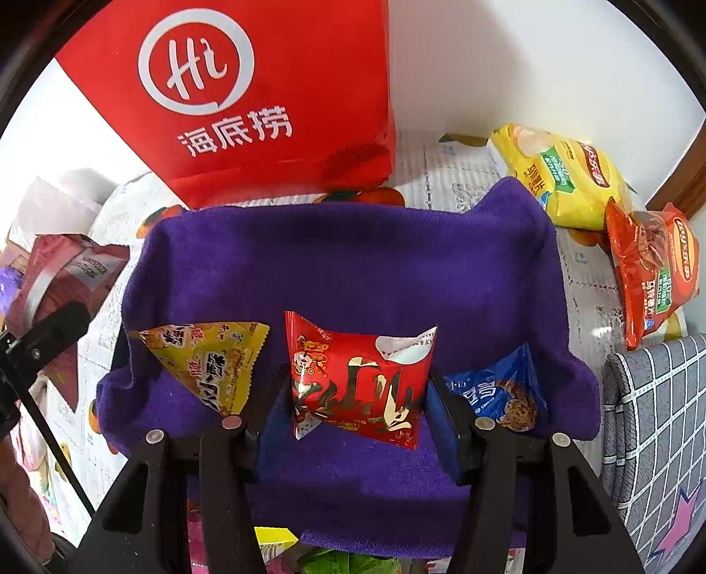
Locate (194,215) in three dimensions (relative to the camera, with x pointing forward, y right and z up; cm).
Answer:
(19.5, -14.2, 7.4)

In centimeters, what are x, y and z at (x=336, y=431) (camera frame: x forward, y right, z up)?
(15.2, -1.4, -8.0)

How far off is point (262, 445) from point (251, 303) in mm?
138

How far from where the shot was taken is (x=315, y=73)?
11.3 centimetres

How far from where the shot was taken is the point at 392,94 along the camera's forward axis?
0.221 meters

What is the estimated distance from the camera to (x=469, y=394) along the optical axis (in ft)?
0.459

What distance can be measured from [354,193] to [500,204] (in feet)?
0.417

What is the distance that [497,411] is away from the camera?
0.130m

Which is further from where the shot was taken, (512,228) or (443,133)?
(443,133)

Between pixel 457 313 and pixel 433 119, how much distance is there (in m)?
0.222

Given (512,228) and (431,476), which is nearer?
(431,476)

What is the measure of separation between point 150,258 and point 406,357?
23.4 cm

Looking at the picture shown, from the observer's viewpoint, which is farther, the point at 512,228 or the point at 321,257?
the point at 321,257

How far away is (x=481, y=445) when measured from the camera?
66 millimetres

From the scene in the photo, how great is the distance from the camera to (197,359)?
0.458ft

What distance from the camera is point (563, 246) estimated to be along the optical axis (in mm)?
191

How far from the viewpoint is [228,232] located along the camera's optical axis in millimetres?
198

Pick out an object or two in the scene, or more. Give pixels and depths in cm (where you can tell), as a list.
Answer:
- grey checked cloth (653, 420)
- tall red paper bag (247, 97): 12.5 cm
- orange-red chip bag (653, 270)
- yellow packet (212, 362): 14.8 cm
- blue packet (503, 398): 13.4 cm
- yellow chip bag (561, 177): 15.8 cm
